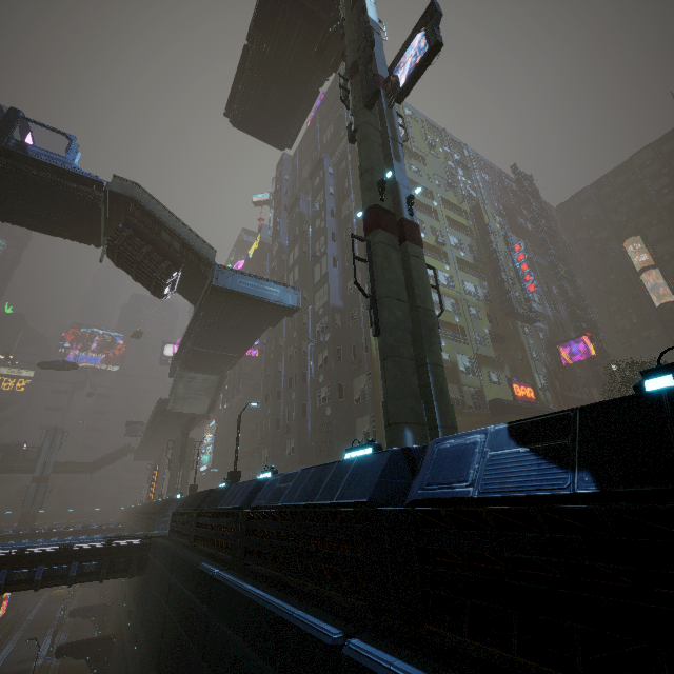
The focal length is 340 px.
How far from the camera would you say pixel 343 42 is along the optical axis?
17.8 m

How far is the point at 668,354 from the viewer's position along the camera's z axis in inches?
1837

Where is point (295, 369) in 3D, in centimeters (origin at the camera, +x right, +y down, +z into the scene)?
(-387, 299, 3134)

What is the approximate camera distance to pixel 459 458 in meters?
3.97

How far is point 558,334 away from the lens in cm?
4219

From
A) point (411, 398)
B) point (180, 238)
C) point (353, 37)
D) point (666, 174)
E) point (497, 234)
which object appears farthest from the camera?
point (666, 174)

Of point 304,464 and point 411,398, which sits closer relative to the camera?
point 411,398

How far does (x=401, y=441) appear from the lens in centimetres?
793

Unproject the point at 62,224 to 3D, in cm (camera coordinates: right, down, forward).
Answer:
(-1668, -682, 2048)

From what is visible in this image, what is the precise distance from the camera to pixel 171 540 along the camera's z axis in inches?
647

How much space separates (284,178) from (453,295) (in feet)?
104

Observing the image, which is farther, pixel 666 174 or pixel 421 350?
pixel 666 174

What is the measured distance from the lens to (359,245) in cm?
2862

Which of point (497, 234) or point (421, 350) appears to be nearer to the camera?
point (421, 350)

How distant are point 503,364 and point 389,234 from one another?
98.1 feet

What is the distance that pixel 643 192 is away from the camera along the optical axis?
2077 inches

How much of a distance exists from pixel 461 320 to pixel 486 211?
57.8 ft

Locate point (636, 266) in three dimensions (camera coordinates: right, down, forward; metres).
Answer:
(45.93, -10.73, 51.66)

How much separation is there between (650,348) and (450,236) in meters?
35.9

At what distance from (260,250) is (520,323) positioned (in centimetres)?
3990

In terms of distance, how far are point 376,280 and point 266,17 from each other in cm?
2246

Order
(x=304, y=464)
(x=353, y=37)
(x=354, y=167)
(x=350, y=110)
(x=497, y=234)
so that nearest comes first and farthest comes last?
(x=350, y=110)
(x=353, y=37)
(x=304, y=464)
(x=354, y=167)
(x=497, y=234)

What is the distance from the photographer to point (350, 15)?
17.1 meters
